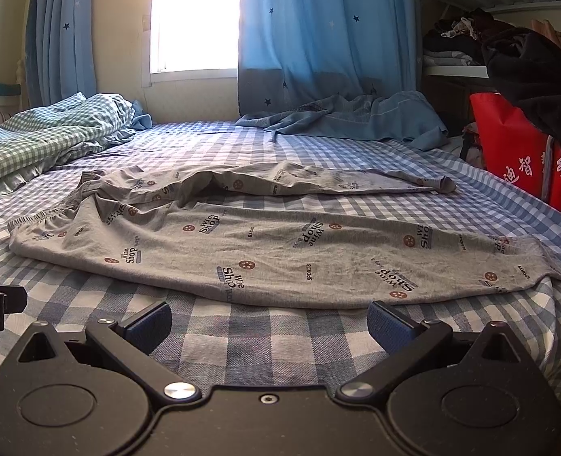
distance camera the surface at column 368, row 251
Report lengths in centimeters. Approx. 34.2 centimetres
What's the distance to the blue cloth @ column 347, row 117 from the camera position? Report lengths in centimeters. Approx. 126.3 centimetres
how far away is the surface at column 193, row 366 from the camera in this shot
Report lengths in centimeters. Approx. 18.6 centimetres
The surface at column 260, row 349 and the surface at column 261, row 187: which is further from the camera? The surface at column 261, row 187
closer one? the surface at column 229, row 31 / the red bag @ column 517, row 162 The red bag @ column 517, row 162
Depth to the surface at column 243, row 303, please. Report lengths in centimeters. Approx. 25.3 centimetres
